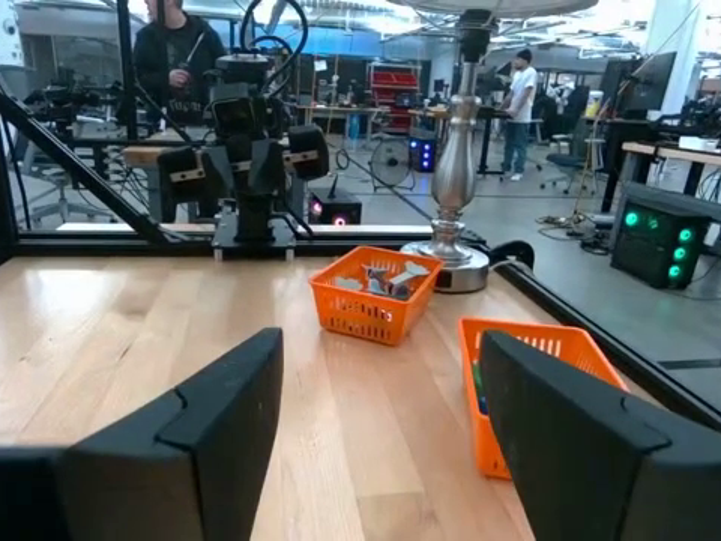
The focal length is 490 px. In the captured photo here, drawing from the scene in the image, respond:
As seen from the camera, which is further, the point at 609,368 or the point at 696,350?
the point at 696,350

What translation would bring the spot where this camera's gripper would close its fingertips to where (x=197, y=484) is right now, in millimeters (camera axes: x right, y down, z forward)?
(-26, 8, -49)

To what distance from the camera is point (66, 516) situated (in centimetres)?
3.6

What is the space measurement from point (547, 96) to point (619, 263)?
1960mm

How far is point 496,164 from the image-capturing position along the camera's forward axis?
195.55 inches

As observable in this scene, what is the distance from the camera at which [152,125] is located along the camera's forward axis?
204.0cm

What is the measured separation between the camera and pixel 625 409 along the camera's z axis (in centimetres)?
7.0

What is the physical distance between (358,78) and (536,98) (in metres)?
1.67

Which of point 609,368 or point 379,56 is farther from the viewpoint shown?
point 379,56

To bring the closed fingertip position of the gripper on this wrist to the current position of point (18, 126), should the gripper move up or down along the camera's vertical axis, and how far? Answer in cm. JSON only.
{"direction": "up", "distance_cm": 20.9}

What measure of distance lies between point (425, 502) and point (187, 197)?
0.42 meters

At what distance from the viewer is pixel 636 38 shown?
13.301 ft

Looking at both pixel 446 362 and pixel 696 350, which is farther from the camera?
pixel 696 350

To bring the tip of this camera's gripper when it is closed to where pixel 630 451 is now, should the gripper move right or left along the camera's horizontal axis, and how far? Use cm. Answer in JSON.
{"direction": "right", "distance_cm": 2.7}

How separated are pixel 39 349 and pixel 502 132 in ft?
16.57

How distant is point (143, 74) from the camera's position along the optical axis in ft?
6.34

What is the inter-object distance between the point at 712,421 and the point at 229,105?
1.796 ft

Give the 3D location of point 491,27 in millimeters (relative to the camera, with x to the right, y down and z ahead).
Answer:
(156, -288, 585)

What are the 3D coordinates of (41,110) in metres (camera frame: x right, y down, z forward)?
(-1.187, -0.595, 1.757)

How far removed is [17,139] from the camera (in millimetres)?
696

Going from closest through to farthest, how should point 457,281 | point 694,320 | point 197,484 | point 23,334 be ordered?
point 197,484 → point 23,334 → point 457,281 → point 694,320

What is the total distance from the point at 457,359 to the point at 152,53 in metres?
1.93

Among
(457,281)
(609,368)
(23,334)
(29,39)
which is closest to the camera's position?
(609,368)

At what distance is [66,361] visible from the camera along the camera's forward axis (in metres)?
0.44

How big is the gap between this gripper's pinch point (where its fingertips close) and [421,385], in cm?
34.1

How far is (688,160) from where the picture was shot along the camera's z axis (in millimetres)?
2898

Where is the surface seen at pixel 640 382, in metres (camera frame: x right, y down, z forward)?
(0.260, 0.104, 0.462)
